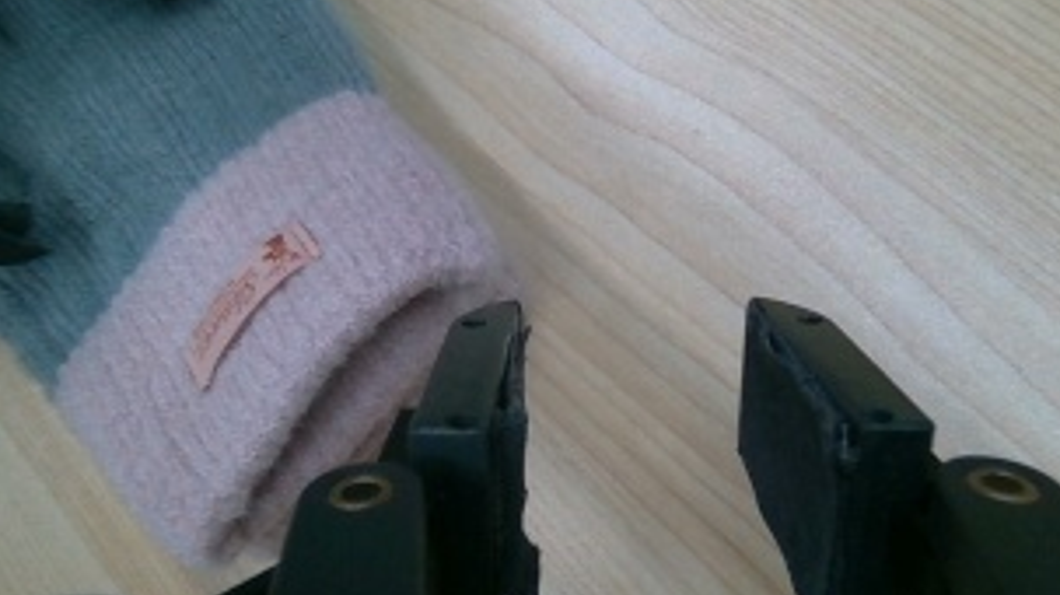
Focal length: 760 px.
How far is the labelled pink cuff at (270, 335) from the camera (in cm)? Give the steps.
Physical size ≈ 8.1 cm
Edges: (119, 487), (443, 163)
Apparent size = √((443 − 119)² + (487 − 163)²) = 458 px
Distance from the camera = focal length × physical size ÷ apparent size = 760 × 8.1 ÷ 458 = 13.4 cm
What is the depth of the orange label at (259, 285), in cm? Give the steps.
Physical size ≈ 3.1 cm
Edges: (190, 368), (307, 229)
Apparent size = √((307 − 190)² + (368 − 229)²) = 182 px
Distance from the camera = focal length × physical size ÷ apparent size = 760 × 3.1 ÷ 182 = 12.9 cm
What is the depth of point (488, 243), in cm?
13.4
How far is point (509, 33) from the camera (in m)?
0.180
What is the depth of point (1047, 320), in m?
0.150
